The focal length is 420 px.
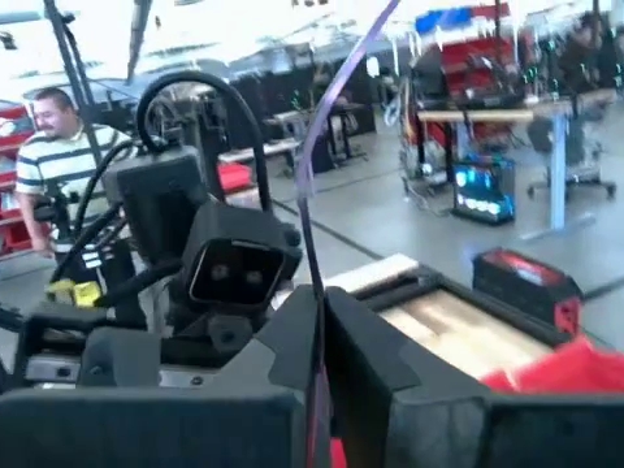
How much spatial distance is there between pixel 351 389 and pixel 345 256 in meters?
3.470

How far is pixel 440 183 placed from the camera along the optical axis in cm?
482.8

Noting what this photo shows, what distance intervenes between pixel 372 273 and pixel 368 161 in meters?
5.484

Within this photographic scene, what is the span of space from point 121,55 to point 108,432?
528.1cm

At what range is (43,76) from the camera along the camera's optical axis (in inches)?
171.94

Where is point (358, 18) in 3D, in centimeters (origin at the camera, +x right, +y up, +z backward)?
(56.8, 269.6, -532.4)

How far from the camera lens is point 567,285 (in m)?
1.918

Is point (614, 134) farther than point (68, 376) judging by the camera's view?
Yes

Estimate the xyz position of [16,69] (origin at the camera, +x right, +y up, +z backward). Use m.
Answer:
(-3.172, 1.766, -4.270)

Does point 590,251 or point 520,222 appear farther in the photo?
point 520,222

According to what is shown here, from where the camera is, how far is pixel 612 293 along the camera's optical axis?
97.01 inches

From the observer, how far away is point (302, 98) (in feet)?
17.770

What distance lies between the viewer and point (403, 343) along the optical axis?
0.245ft

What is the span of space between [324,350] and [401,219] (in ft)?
13.608

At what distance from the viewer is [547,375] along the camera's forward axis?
433 millimetres

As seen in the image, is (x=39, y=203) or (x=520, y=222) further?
(x=520, y=222)

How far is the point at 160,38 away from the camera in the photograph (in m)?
4.781
